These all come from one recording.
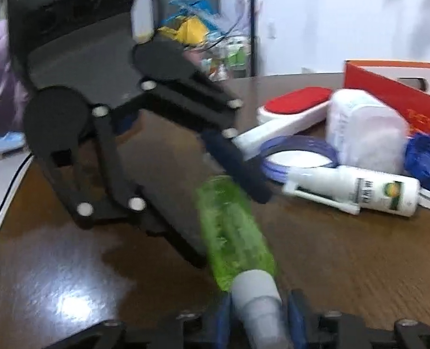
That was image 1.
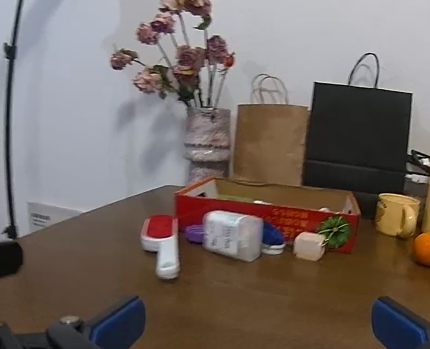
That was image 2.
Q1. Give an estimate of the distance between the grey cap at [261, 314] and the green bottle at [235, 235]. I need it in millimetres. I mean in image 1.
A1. Approx. 52 mm.

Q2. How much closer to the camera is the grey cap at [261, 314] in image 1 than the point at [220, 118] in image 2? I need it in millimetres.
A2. 811 mm.

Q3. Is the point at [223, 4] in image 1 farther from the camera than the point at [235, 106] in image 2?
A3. Yes.

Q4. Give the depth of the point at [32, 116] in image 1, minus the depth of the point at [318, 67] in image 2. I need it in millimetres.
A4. -729 mm.

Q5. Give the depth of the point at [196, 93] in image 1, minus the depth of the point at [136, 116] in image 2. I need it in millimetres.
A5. -921 mm.

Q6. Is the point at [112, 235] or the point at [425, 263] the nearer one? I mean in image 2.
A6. The point at [425, 263].

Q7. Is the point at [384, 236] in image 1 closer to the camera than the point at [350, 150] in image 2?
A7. Yes.

